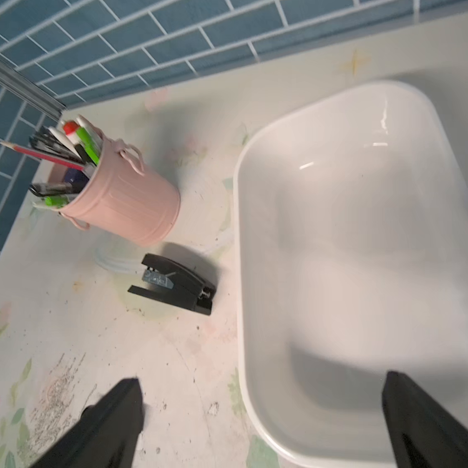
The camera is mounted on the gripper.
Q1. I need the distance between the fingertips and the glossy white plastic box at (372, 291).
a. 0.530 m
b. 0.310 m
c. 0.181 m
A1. c

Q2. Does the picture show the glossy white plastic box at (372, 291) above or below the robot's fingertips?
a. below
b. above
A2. b

